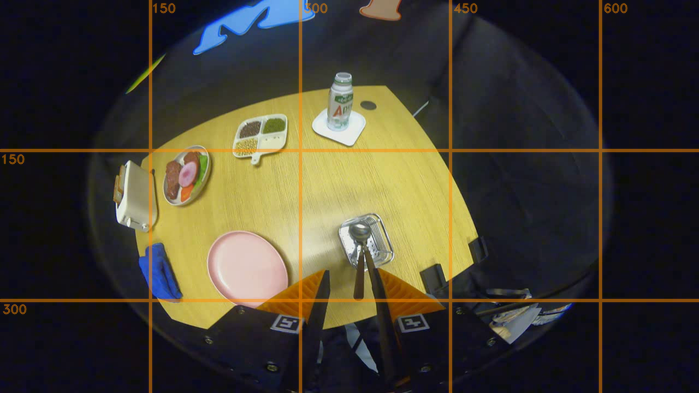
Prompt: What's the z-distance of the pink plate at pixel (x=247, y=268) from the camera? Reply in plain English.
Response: The pink plate at pixel (x=247, y=268) sits about 0.32 metres away.

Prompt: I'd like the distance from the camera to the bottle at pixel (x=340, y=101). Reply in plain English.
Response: Maybe 0.36 metres.

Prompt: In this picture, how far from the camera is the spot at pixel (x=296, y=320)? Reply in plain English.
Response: It's 0.06 metres away.

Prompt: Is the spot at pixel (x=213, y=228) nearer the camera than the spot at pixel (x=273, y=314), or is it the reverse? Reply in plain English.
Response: The nearer one is the spot at pixel (x=273, y=314).

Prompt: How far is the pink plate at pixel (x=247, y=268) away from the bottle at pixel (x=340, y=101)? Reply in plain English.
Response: About 0.48 metres apart.

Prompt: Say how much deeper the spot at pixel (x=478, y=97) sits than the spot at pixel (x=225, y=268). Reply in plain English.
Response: Around 0.13 metres deeper.

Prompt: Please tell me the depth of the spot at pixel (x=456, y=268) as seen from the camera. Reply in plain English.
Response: Depth: 0.40 metres.

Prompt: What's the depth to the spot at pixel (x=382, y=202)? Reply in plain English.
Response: About 0.43 metres from the camera.

